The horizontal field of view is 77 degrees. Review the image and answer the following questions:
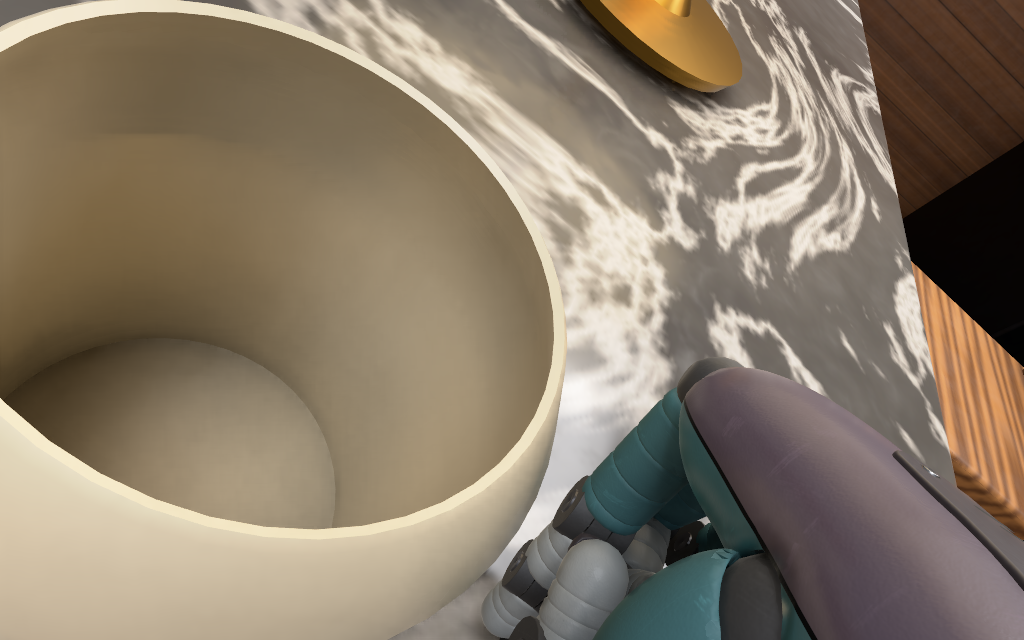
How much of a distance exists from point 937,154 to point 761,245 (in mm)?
3132

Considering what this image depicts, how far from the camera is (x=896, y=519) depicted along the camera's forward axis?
8.3 cm

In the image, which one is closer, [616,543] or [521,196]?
[616,543]

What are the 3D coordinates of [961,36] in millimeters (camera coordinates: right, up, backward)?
(1822, 1149, -2629)

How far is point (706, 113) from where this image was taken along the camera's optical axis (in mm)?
500

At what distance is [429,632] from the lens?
0.593ft

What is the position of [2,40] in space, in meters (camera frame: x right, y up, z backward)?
(-0.060, 0.033, -0.077)

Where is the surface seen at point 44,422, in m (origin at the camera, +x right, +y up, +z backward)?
(-0.111, -0.024, -0.153)

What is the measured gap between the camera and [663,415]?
143mm

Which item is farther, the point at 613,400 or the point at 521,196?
the point at 521,196

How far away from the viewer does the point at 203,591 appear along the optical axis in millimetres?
64

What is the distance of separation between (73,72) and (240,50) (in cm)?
2.6

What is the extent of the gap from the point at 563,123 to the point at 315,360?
0.240m

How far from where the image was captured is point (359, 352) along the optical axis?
6.77 inches

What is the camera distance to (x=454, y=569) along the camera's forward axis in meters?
0.084

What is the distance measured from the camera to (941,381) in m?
1.135

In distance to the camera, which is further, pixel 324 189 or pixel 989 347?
pixel 989 347

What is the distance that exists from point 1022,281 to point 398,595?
266.4 centimetres

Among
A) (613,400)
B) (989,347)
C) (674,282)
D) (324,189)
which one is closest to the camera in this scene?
(324,189)

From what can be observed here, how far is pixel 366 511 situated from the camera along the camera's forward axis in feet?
0.538

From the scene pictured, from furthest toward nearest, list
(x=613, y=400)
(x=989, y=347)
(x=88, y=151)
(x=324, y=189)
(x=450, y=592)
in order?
1. (x=989, y=347)
2. (x=613, y=400)
3. (x=324, y=189)
4. (x=88, y=151)
5. (x=450, y=592)

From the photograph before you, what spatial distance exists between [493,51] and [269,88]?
0.268 meters

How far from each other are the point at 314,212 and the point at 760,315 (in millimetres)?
301
